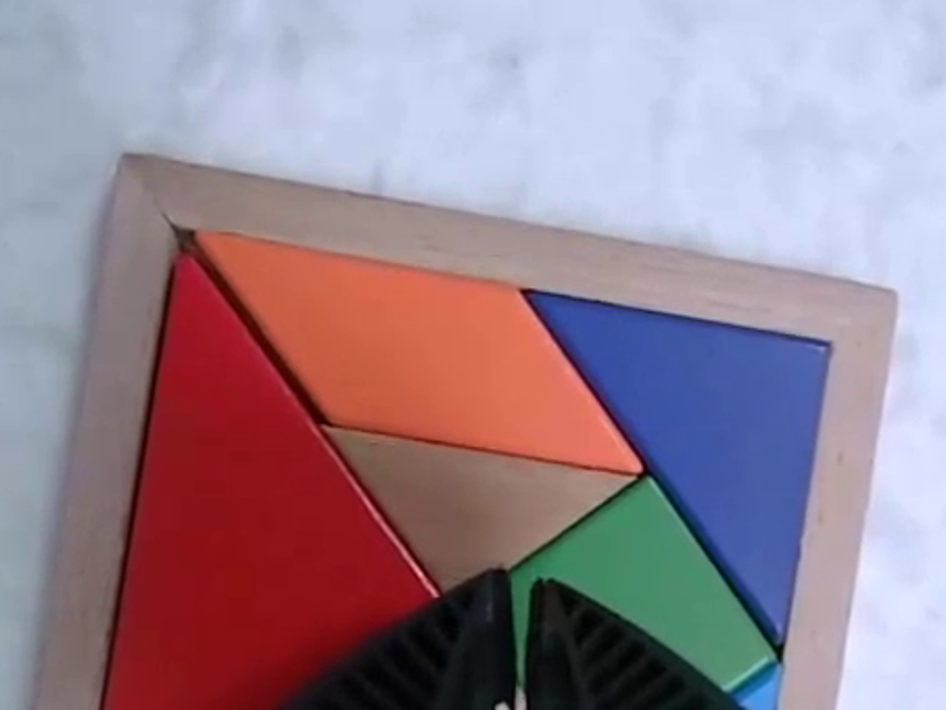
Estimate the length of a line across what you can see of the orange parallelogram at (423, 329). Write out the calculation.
True size ≈ 2.5 cm
Edges: (405, 434), (434, 272)
Size in pixels = √((434 - 405)² + (434 - 272)²) = 165 px
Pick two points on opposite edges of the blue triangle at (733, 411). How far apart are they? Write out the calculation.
True size ≈ 3.3 cm
Edges: (650, 472), (826, 345)
Size in pixels = √((826 - 650)² + (472 - 345)²) = 217 px
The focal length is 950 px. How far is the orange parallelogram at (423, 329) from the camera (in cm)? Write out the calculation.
Distance = focal length × true size / size in pixels = 950 × 2.5 / 165 = 14.4 cm
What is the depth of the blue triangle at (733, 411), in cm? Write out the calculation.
Distance = focal length × true size / size in pixels = 950 × 3.3 / 217 = 14.4 cm
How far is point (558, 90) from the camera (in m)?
0.15
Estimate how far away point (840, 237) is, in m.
0.15
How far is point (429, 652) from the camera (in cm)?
11.8
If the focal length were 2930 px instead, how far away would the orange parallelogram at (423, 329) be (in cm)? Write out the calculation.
Distance = focal length × true size / size in pixels = 2930 × 2.5 / 165 = 44.4 cm
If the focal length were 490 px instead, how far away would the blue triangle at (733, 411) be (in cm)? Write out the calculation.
Distance = focal length × true size / size in pixels = 490 × 3.3 / 217 = 7.5 cm
